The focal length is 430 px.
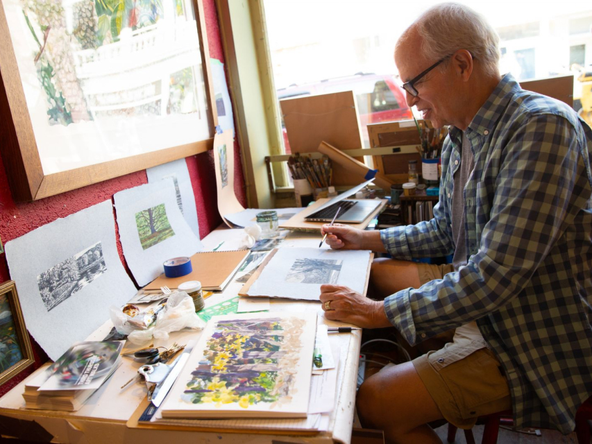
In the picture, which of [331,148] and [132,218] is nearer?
[132,218]

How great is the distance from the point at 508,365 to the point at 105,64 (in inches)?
50.2

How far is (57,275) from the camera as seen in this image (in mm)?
989

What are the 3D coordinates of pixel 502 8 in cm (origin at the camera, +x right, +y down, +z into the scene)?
(98, -101, 204)

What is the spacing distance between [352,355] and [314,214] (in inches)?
34.8

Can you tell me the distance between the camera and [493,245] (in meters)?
0.90

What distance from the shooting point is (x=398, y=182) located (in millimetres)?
2167

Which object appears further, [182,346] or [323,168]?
[323,168]

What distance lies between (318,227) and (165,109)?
681 millimetres

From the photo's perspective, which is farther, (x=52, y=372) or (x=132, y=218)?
(x=132, y=218)

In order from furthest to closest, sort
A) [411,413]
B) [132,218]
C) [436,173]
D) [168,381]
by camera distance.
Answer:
[436,173] > [132,218] > [411,413] > [168,381]

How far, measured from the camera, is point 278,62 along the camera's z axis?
7.84ft

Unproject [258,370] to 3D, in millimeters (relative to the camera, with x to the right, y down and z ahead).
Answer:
(-68, 270, 773)

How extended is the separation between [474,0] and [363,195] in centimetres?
107

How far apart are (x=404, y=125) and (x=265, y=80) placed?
831mm

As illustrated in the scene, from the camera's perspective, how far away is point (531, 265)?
2.87 ft

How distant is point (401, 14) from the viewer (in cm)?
216

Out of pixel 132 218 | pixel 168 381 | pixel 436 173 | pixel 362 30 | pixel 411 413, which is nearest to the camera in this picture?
pixel 168 381

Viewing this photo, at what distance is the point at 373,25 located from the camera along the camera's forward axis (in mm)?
2218

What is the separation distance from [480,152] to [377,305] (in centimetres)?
45

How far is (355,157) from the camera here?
2207 mm

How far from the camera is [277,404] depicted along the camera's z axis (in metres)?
0.69

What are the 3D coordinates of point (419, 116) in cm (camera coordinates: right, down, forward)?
(65, -56, 225)
